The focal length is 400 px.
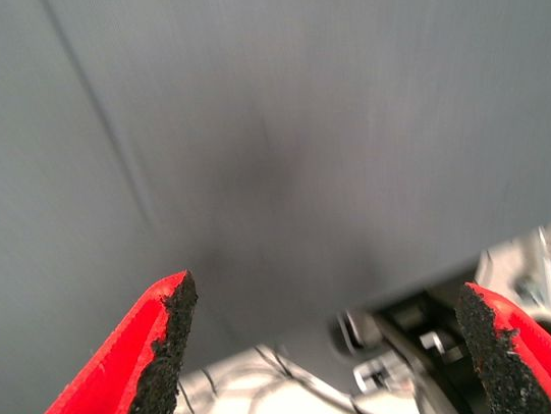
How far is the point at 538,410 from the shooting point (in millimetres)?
64

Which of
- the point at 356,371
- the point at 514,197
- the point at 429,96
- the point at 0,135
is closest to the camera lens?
the point at 0,135

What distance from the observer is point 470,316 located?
8.9 centimetres

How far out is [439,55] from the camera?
0.461 ft

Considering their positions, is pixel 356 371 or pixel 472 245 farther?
pixel 356 371

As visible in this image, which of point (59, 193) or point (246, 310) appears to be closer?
point (59, 193)

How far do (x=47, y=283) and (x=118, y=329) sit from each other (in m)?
0.083

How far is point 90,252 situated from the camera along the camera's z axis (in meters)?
0.138

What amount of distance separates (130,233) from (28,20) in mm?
71

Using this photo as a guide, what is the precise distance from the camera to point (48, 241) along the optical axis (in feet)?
0.441

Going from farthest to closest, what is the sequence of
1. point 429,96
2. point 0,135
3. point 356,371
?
1. point 356,371
2. point 429,96
3. point 0,135

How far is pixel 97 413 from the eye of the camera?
0.062 m

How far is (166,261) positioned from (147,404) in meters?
0.079

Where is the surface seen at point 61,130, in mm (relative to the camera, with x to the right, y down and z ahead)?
(-67, -24, 125)

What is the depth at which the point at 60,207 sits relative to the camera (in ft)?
0.433

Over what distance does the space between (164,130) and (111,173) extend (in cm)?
2.3

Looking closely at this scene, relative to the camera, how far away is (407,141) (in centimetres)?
14.8

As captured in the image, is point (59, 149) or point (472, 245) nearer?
point (59, 149)

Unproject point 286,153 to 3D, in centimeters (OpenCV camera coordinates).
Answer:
(0.4, -1.9, 14.1)

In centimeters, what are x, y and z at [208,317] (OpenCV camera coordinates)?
(-2.6, 4.2, 15.4)

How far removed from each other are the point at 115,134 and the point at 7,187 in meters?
0.037

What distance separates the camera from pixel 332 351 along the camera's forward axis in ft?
2.737

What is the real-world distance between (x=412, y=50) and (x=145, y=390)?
5.22 inches
